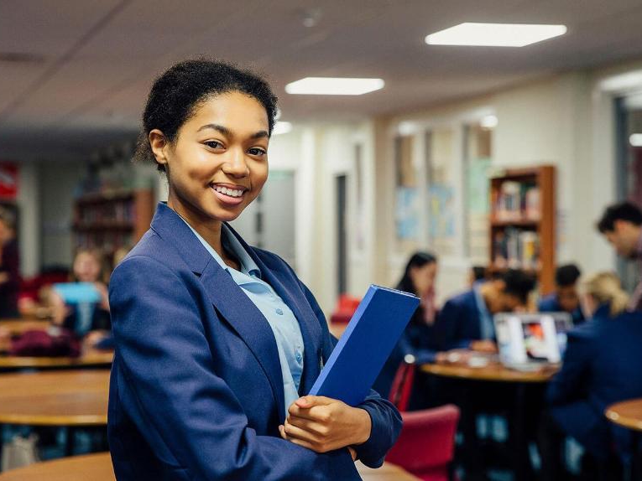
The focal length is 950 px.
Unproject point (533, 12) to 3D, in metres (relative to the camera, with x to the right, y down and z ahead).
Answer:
(1.28, -1.37, 5.73)

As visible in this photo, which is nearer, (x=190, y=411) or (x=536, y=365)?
(x=190, y=411)

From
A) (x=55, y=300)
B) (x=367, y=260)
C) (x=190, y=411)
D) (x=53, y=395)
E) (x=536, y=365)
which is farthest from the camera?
(x=367, y=260)

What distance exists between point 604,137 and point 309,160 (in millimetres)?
6351

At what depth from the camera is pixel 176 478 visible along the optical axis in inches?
52.2

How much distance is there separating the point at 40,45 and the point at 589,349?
433 centimetres

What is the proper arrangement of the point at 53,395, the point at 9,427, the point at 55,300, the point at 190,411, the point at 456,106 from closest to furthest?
the point at 190,411 < the point at 53,395 < the point at 55,300 < the point at 9,427 < the point at 456,106

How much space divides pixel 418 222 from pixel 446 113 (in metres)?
1.48

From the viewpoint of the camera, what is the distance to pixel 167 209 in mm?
1476

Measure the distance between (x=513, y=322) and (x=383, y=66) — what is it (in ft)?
9.67

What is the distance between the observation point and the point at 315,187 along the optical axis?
1375 centimetres

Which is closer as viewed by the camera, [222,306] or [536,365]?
[222,306]

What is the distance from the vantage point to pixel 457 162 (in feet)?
34.6

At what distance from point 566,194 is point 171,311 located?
23.8ft

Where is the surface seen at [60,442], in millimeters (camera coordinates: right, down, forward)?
(-1979, 1537, 7283)

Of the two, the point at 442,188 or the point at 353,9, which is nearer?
the point at 353,9

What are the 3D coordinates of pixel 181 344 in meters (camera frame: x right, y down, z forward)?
(-0.19, 0.14, 1.30)

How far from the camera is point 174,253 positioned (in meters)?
1.40

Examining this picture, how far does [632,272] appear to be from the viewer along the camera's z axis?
7.94 m

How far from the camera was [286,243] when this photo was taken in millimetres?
14310

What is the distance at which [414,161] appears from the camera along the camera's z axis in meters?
11.6

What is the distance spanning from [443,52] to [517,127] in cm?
215

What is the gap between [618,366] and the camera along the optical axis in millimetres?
4803
